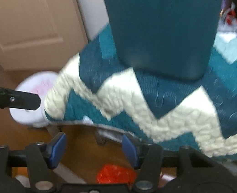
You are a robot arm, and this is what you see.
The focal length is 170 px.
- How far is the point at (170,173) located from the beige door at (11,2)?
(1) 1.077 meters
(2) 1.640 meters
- (1) 1.077 meters
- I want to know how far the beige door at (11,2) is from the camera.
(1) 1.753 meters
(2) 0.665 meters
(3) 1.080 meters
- (2) 0.665 meters
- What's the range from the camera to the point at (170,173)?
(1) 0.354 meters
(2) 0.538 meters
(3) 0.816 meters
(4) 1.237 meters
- (2) 0.538 meters
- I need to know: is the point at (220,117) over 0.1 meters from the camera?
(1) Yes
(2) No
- (1) Yes
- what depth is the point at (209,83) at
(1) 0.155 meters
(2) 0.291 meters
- (2) 0.291 meters
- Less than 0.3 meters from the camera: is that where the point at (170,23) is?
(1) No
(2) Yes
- (2) Yes
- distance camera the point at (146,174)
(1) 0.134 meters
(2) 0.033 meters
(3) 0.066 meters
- (3) 0.066 meters
